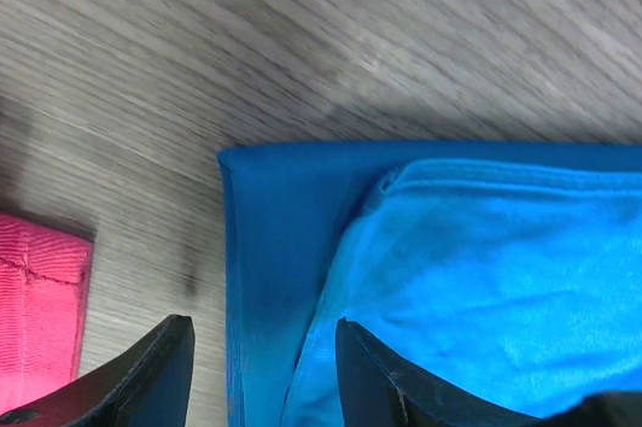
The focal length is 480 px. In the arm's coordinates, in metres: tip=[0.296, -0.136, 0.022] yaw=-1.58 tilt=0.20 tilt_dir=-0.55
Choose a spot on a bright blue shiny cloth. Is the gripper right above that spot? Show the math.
Bright blue shiny cloth: at (515, 270)
Where the gripper would land: (260, 312)
Error right in the image ~ 0.083 m
Error up in the image ~ 0.013 m
Image right, in the arm's axes = (cos(yaw), sin(yaw)) = (cos(-1.58), sin(-1.58)) = (-0.009, -1.000)
Image up, in the arm's axes = (-sin(yaw), cos(yaw)) = (1.000, -0.009)
Move = error right * image right + error up * image up = 0.083 * (-0.009, -1.000) + 0.013 * (1.000, -0.009) = (0.012, -0.083) m
New position = tip + move = (0.296, -0.136) + (0.012, -0.083) = (0.308, -0.219) m
Length of the move = sqrt(0.012**2 + (-0.083)**2) = 0.084 m
Lined up (within 0.02 m)? 0.084 >= 0.02, so no
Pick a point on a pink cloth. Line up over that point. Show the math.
Pink cloth: at (22, 270)
Where the gripper would land: (260, 312)
Error right in the image ~ -0.067 m
Error up in the image ~ 0.025 m
Image right, in the arm's axes = (cos(yaw), sin(yaw)) = (cos(-1.58), sin(-1.58)) = (-0.009, -1.000)
Image up, in the arm's axes = (-sin(yaw), cos(yaw)) = (1.000, -0.009)
Move = error right * image right + error up * image up = -0.067 * (-0.009, -1.000) + 0.025 * (1.000, -0.009) = (0.026, 0.067) m
New position = tip + move = (0.296, -0.136) + (0.026, 0.067) = (0.322, -0.069) m
Length of the move = sqrt(0.026**2 + 0.067**2) = 0.072 m
Lined up already (within 0.02 m)? 0.072 >= 0.02, so no
